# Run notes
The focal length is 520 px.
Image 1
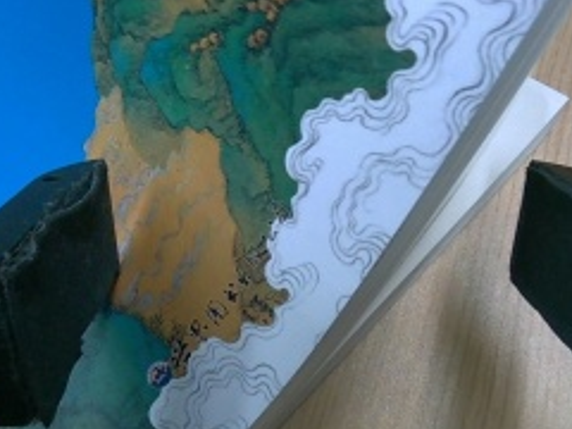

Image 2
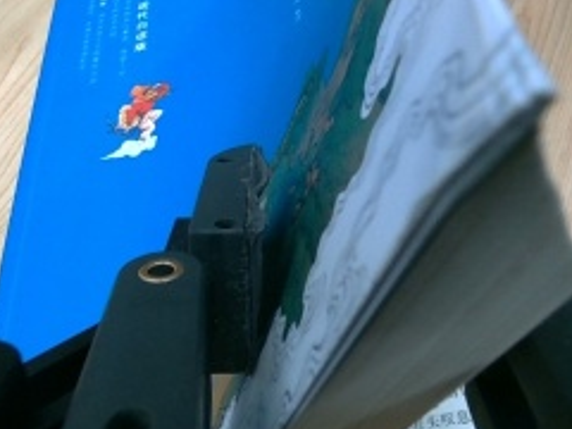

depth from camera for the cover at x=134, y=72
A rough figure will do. roughly 8 inches
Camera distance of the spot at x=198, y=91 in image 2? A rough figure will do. roughly 7 inches
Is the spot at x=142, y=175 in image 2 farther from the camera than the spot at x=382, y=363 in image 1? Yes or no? yes
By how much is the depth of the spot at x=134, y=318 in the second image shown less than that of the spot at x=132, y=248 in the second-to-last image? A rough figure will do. 1 inch
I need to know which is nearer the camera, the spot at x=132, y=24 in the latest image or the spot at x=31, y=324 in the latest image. the spot at x=31, y=324 in the latest image
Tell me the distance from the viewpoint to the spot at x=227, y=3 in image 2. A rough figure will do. roughly 8 inches
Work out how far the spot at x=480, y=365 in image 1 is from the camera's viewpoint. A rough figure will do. roughly 4 inches
